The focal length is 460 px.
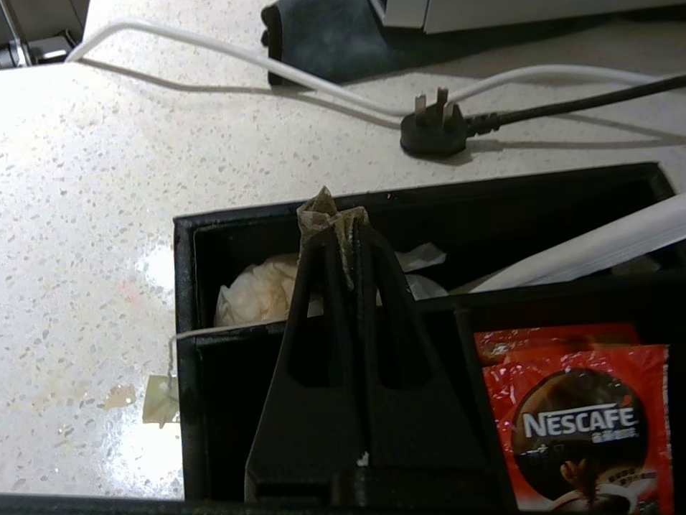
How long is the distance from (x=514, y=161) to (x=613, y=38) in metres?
0.16

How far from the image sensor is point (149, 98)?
1.014 feet

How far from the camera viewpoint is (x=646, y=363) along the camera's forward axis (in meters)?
0.16

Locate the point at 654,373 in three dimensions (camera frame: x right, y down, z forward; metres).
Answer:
(0.101, 0.038, 0.156)

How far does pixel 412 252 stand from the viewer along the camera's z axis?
161 mm

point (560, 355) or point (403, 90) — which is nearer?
point (560, 355)

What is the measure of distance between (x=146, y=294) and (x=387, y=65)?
0.732ft

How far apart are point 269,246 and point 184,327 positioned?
3.7cm

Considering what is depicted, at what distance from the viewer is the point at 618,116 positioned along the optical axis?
32.1cm

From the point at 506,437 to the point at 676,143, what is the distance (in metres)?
0.26

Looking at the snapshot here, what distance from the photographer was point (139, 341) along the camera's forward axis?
0.689 ft

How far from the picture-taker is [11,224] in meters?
0.24

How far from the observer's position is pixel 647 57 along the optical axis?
348 millimetres

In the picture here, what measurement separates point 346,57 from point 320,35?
24 mm

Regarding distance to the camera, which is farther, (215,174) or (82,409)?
(215,174)

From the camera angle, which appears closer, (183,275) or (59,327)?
(183,275)

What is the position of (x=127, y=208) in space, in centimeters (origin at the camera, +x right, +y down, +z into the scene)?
(-12.5, -2.8, 25.4)

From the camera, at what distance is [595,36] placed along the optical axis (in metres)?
0.36

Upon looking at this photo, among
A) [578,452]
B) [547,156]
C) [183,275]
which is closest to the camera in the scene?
[183,275]

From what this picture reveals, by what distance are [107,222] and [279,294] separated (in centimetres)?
16.0

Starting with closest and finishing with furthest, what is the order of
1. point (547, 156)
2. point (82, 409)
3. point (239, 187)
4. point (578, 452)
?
1. point (578, 452)
2. point (82, 409)
3. point (239, 187)
4. point (547, 156)

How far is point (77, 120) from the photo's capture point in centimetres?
29.5

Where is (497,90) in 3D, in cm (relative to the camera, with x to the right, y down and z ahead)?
(10.3, -11.2, 31.7)
